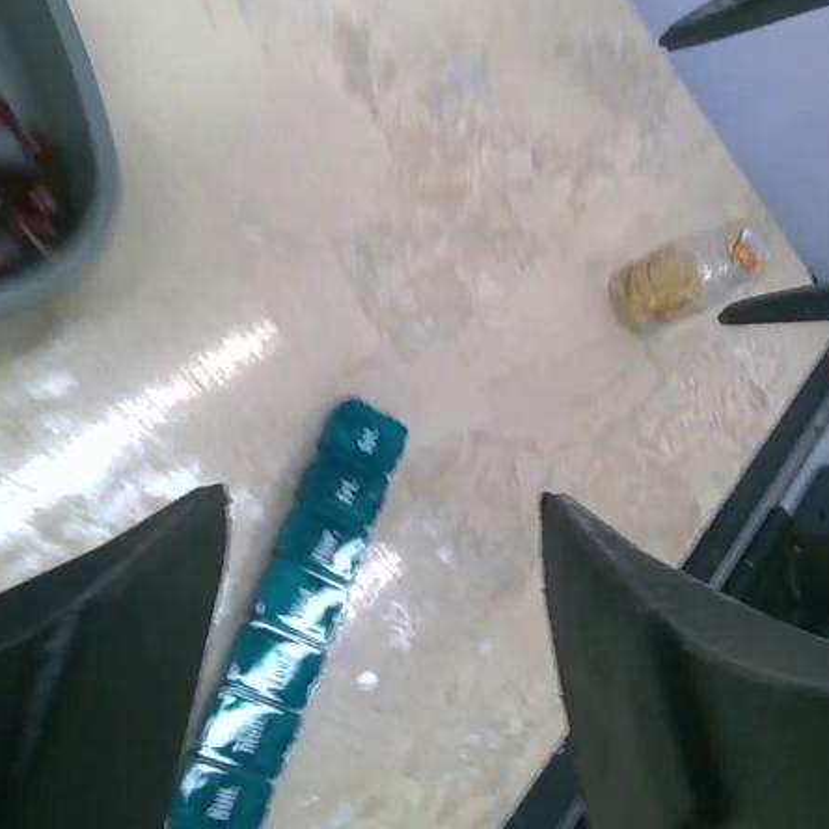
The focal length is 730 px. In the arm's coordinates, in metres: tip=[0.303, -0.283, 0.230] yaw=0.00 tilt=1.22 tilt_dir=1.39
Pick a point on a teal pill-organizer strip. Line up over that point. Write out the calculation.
Teal pill-organizer strip: pixel (246, 734)
Spot straight below the gripper: (192, 580)
Gap right in the image ≈ 0.025 m
Gap up in the image ≈ -0.063 m
Image right, in the arm's axes = (cos(yaw), sin(yaw)) = (cos(0.00), sin(0.00)) = (1.000, 0.000)
Image up, in the arm's axes = (-sin(yaw), cos(yaw)) = (0.000, 1.000)
Move = gap right × image right + gap up × image up = 0.025 × (1.000, 0.000) + (-0.063) × (0.000, 1.000) = (0.025, -0.063) m
Goal = tip + move = (0.303, -0.283) + (0.025, -0.063) = (0.328, -0.346) m
Length of the move = √(0.025² + (-0.063)²) = 0.068 m
Already lined up (within 0.02 m)? 0.068 ≥ 0.02, so no
